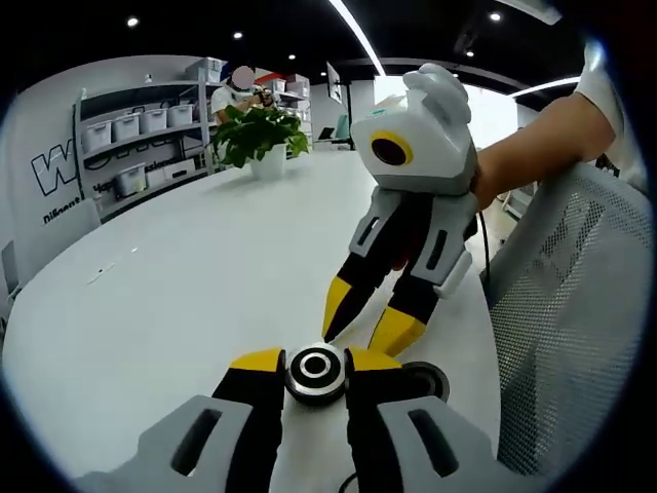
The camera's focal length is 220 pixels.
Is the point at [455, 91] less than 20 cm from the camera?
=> yes
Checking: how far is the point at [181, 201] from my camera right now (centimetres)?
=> 64.3 cm
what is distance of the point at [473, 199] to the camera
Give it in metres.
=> 0.109 m
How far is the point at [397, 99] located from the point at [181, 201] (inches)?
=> 30.5 in
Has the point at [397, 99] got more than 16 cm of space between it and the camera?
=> no
